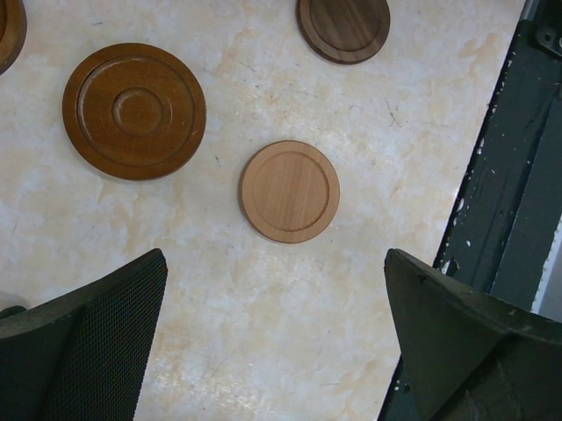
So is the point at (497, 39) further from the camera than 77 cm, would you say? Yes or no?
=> no
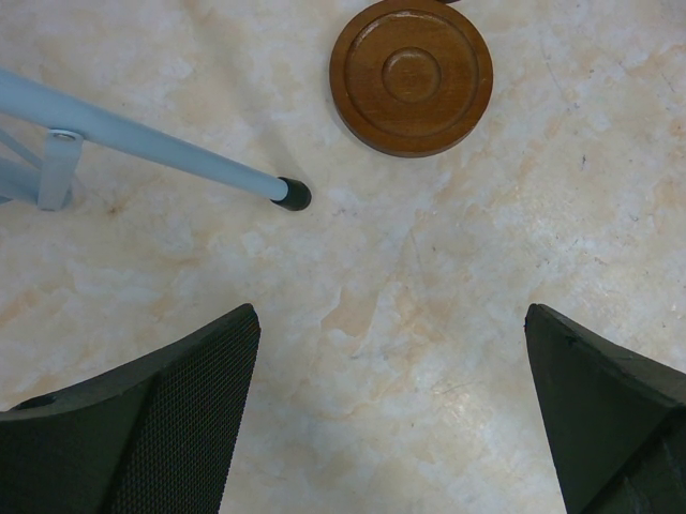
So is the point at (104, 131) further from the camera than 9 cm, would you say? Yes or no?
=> yes
